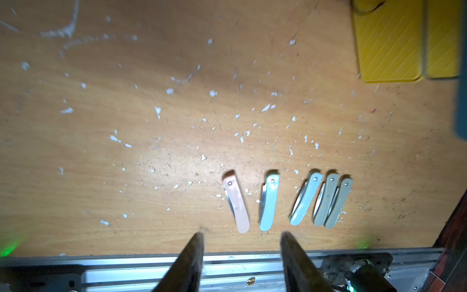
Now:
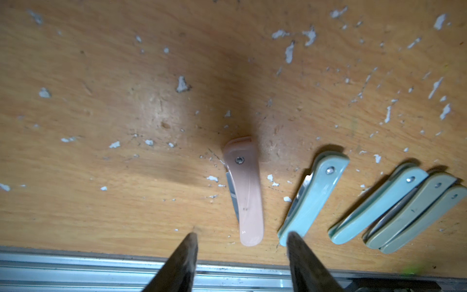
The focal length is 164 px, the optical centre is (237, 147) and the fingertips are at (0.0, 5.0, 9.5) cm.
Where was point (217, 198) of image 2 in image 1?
[222, 206]
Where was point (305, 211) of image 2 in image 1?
[268, 207]
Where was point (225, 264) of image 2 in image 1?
[232, 254]
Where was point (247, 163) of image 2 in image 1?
[234, 184]
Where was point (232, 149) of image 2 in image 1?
[226, 179]
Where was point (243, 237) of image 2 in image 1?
[239, 229]
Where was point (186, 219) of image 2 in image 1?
[207, 222]
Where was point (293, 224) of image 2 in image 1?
[264, 216]
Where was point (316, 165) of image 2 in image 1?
[266, 180]
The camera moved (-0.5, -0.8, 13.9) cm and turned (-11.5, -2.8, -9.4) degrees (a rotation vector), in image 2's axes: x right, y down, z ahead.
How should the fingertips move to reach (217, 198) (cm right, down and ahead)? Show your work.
Same point in image 1: (222, 206)
Lens distortion: small, but non-square pixels can throw off triangulation
Depth ≈ 13.0 cm
Right of the camera = (x − centre x) × depth ÷ focal length = (217 − 237) × 13.0 ÷ 164 = -1.6 cm
Down from the camera = (y − centre y) × depth ÷ focal length = (198 − 147) × 13.0 ÷ 164 = 4.0 cm
From the fingertips = (right, down, depth) − fingertips = (-1.6, 4.0, 13.0) − (0.0, 5.0, 9.5) = (-1.6, -1.0, 3.5) cm
Between the fingers? no
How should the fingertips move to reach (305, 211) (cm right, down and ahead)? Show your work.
Same point in image 1: (268, 207)
Lens distortion: small
With the camera's turn undone = (268, 207) rotated by (11.5, 2.8, 9.4) degrees = (267, 177)
Parallax in x = 267 − 305 = -38 px
Pixels from centre = 267 − 237 = 30 px
Depth = (focal length × move right − pixels from centre × move ahead) ÷ parallax = (164 × (-0.5) − 30 × 13.9) ÷ (-38) = (-82 − 417) ÷ (-38) = -499 ÷ (-38) = 13.1 cm
Right of the camera ≈ 5.4 cm
Down from the camera ≈ 4.8 cm
From the fingertips = (right, down, depth) − fingertips = (5.4, 4.8, 13.1) − (0.0, 5.0, 9.5) = (5.4, -0.2, 3.6) cm
Between the fingers? no
